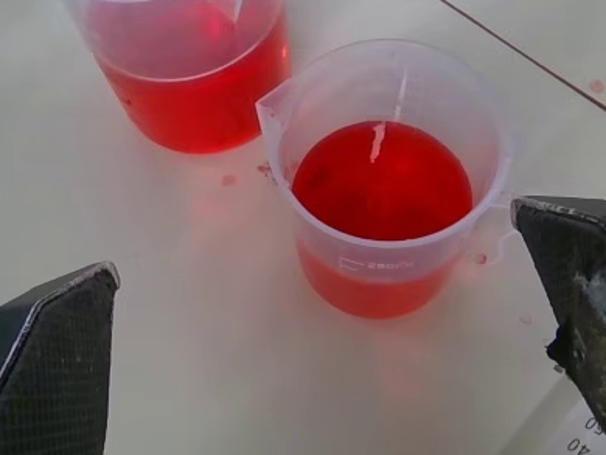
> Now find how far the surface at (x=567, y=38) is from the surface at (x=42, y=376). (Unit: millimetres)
Around 318 mm, point to point.
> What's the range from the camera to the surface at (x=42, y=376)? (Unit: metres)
That's 0.071 m.
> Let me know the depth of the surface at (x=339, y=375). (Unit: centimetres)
It's about 24.4 cm away.
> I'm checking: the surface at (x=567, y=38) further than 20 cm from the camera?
yes
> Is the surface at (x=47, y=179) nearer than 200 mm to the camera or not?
no
